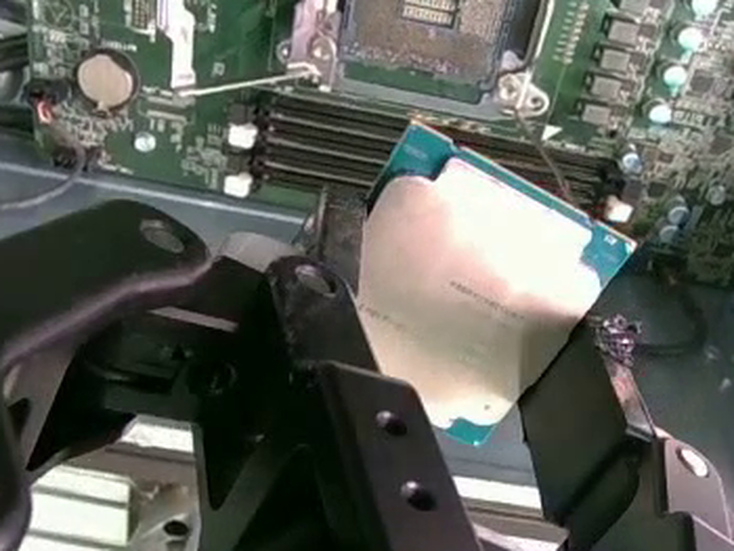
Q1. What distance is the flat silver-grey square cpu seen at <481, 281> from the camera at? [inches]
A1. about 5.6 inches

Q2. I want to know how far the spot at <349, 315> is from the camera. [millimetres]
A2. about 108 millimetres

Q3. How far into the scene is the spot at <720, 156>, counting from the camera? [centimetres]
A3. about 32.3 centimetres

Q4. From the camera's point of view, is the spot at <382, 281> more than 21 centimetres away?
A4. no

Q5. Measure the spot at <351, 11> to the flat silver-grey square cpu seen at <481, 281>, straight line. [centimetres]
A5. about 18.6 centimetres

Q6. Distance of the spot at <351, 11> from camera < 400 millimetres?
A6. yes

